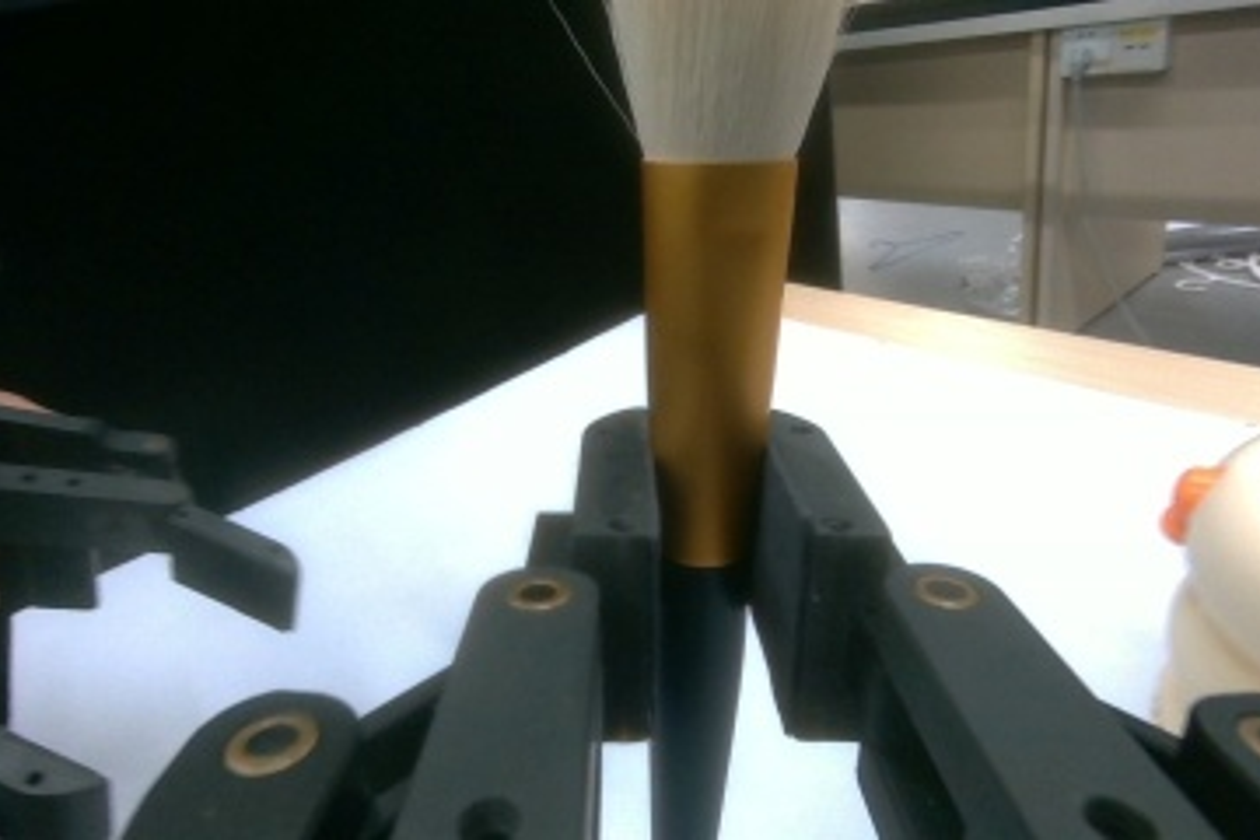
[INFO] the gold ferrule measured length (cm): 4.8
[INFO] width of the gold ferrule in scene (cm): 1.5
